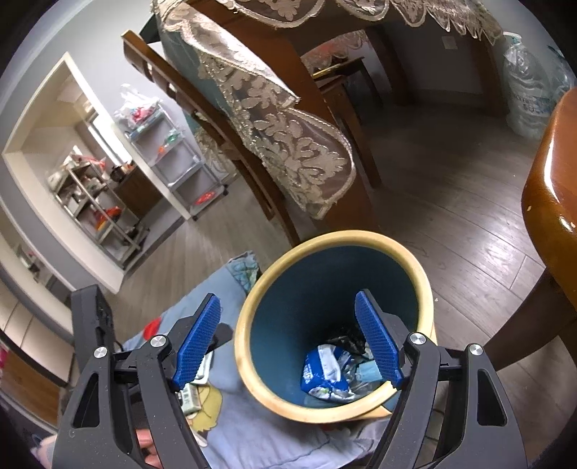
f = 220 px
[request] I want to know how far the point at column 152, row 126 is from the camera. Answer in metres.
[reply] approximately 1.231 m
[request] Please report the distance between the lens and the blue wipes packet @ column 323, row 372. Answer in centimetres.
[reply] approximately 31.7 cm
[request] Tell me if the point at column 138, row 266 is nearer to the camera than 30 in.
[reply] no
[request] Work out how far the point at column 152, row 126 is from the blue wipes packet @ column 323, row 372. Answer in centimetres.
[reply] approximately 173.3 cm
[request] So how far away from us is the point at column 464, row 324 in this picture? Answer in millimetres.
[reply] approximately 336 mm
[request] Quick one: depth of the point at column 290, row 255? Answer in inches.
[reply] approximately 13.8 in
